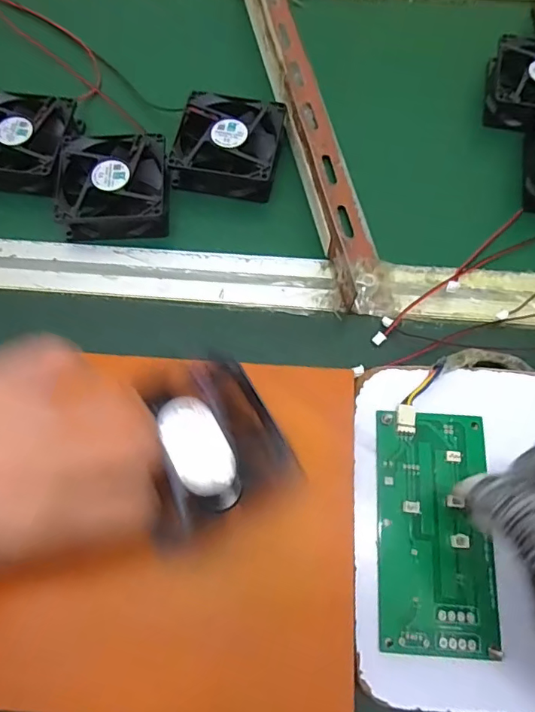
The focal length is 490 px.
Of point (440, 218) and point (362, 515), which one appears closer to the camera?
point (362, 515)

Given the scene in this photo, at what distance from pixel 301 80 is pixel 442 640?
43.9 cm

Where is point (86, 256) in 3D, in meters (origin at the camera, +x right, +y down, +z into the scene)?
(-0.137, -0.074, 0.368)

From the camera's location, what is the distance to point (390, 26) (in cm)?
50.3

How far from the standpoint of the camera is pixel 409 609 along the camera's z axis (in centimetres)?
26.4

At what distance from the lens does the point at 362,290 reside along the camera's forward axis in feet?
1.165

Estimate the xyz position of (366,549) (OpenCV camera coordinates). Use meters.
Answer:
(0.057, 0.112, 0.277)

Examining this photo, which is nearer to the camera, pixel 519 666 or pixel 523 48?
pixel 519 666

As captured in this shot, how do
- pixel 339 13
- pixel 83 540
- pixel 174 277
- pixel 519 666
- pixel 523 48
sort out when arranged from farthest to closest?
pixel 339 13 > pixel 523 48 > pixel 174 277 > pixel 519 666 > pixel 83 540

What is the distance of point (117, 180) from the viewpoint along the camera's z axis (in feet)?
1.222

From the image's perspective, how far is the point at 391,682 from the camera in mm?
253

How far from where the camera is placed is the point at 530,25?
1.585 feet

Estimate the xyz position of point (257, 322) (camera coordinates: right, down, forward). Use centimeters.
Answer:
(-0.7, -2.3, 35.3)

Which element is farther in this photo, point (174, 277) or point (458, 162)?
point (458, 162)

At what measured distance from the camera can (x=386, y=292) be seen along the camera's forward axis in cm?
35.7

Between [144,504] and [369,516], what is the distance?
0.469ft

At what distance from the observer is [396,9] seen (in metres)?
0.497

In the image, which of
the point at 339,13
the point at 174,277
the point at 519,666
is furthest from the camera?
the point at 339,13

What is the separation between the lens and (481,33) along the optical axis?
0.493 meters

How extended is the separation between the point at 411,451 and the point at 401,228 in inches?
13.26

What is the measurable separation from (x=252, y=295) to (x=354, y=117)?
0.950ft

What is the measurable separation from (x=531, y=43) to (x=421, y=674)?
49.5cm

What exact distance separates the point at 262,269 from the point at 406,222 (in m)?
0.260
